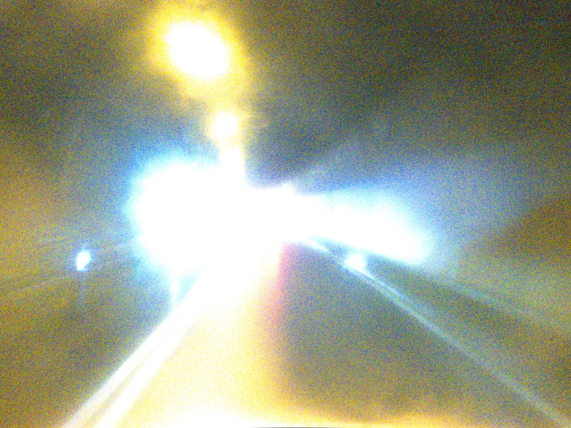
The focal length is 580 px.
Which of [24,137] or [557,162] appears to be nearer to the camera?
[557,162]

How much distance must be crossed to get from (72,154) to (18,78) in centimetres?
568

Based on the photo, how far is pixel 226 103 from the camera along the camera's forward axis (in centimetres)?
1890

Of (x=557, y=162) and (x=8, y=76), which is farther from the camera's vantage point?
(x=8, y=76)

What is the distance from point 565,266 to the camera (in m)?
7.54

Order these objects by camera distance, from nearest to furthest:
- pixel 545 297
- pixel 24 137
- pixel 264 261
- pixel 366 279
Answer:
pixel 545 297 < pixel 366 279 < pixel 24 137 < pixel 264 261

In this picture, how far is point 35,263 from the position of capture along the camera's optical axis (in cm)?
1505

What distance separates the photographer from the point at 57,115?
16834 mm

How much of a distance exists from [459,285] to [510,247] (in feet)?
6.54

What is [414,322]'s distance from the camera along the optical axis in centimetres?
851

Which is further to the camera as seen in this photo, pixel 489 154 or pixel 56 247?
pixel 56 247

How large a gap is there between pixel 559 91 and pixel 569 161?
36.0 inches

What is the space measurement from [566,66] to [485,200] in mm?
3376

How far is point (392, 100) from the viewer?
52.5ft

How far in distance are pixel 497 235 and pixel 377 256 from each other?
8.29 m

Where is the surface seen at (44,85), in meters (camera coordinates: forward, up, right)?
(15.21, 3.21, -6.32)

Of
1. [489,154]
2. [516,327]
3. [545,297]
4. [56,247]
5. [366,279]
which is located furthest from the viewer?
[56,247]

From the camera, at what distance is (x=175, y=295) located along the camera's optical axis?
374 inches

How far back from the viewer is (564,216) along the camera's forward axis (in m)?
7.66

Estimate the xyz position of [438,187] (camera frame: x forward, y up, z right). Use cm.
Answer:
(1287, 58, 344)

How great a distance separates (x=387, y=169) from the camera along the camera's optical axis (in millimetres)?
18999

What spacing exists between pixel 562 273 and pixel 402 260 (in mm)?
8095

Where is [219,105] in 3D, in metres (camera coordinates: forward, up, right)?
(18.81, 3.38, -2.16)
